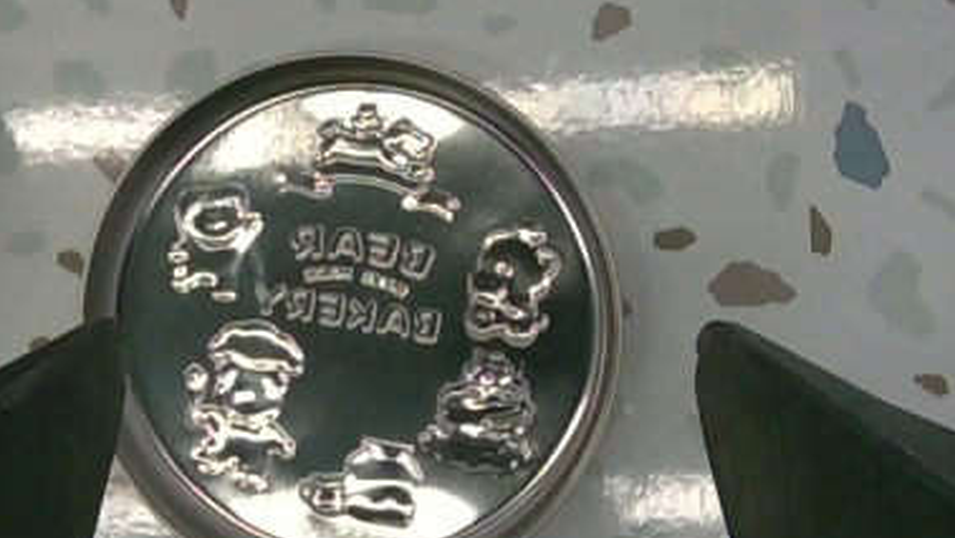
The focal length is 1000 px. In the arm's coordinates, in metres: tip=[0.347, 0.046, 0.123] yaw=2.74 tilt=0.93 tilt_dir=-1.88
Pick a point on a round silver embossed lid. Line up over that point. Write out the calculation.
Round silver embossed lid: at (354, 274)
Spot straight below the gripper: (464, 314)
Error right in the picture ≈ -0.028 m
Error up in the picture ≈ 0.011 m
Picture right, in the arm's axes = (cos(yaw), sin(yaw)) = (cos(2.74), sin(2.74)) = (-0.920, 0.391)
Picture up, in the arm's axes = (-sin(yaw), cos(yaw)) = (-0.391, -0.920)
Move = error right * picture right + error up * picture up = -0.028 * (-0.920, 0.391) + 0.011 * (-0.391, -0.920) = (0.021, -0.021) m
Target = tip + move = (0.347, 0.046) + (0.021, -0.021) = (0.368, 0.025) m
Distance to move = sqrt(0.021^2 + (-0.021)^2) = 0.030 m
Lined up already (within 0.02 m)? 0.030 >= 0.02, so no
